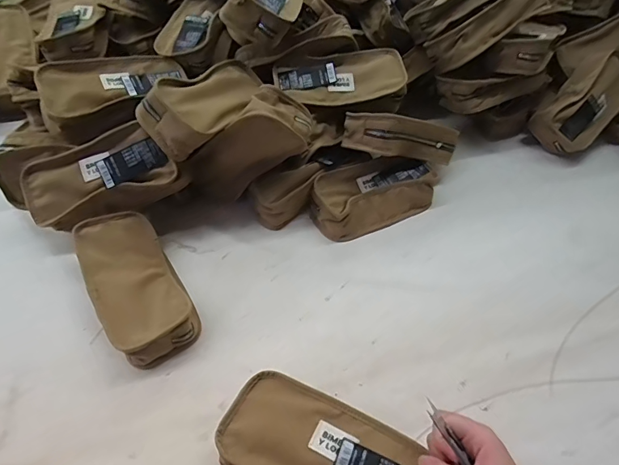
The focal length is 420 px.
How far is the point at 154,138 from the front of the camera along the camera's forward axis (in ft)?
1.59

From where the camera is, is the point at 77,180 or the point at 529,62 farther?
the point at 529,62

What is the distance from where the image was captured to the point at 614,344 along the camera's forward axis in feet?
1.62

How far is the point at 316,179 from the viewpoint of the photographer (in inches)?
22.86

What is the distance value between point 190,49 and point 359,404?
0.54 m

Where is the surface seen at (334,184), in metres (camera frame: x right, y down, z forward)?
(0.036, -0.068, 0.593)

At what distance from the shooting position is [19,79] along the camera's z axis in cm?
56.0

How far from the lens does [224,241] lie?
1.857ft

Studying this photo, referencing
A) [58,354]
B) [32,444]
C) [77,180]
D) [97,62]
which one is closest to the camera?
[32,444]

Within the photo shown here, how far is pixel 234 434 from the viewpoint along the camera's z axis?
1.188 feet

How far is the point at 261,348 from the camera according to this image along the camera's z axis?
18.70 inches

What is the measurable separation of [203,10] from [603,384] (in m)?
0.74

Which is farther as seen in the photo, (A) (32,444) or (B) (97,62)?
(B) (97,62)

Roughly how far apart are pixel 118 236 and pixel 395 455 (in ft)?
1.26

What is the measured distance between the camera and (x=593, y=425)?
436 mm

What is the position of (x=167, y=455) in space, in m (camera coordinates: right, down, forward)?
(-0.133, 0.209, 0.391)

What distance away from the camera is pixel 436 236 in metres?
0.62

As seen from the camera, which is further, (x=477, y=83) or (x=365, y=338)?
(x=477, y=83)

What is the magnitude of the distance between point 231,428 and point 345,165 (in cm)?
38.2

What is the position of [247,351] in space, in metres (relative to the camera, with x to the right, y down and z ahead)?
(-0.070, 0.135, 0.471)

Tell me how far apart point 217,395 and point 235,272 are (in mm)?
155

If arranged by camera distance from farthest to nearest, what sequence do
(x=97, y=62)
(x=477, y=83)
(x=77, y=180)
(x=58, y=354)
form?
(x=477, y=83), (x=97, y=62), (x=77, y=180), (x=58, y=354)

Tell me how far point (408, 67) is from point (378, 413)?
23.18 inches
